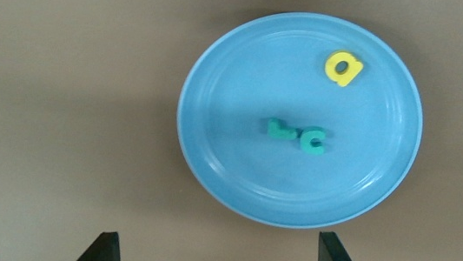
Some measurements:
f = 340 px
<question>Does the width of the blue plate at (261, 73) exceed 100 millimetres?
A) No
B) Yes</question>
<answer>B</answer>
